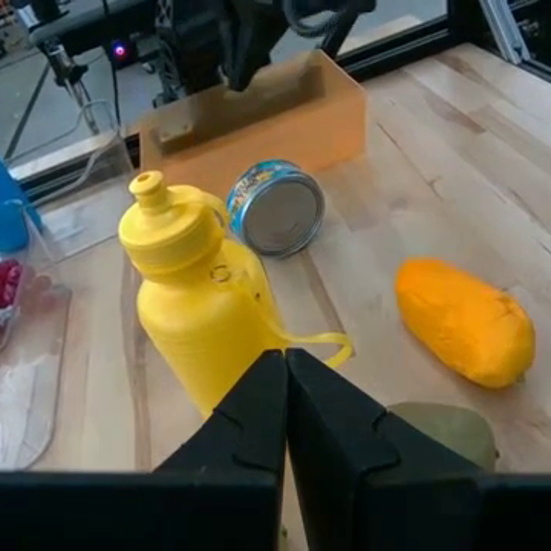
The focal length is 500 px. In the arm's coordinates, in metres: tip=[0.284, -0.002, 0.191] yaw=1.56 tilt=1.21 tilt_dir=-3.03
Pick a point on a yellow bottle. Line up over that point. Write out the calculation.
Yellow bottle: at (190, 299)
Going straight down, the gripper lands: below the picture
Offset right in the picture ≈ -0.060 m
Offset up in the picture ≈ 0.107 m
Picture right, in the arm's axes = (cos(yaw), sin(yaw)) = (cos(1.56), sin(1.56)) = (0.011, 1.000)
Picture up, in the arm's axes = (-sin(yaw), cos(yaw)) = (-1.000, 0.011)
Move = offset right * picture right + offset up * picture up = -0.060 * (0.011, 1.000) + 0.107 * (-1.000, 0.011) = (-0.108, -0.059) m
Target = tip + move = (0.284, -0.002) + (-0.108, -0.059) = (0.176, -0.061) m
Distance to move = sqrt((-0.108)^2 + (-0.059)^2) = 0.123 m
Lined up before the move (within 0.02 m)? 0.123 >= 0.02, so no
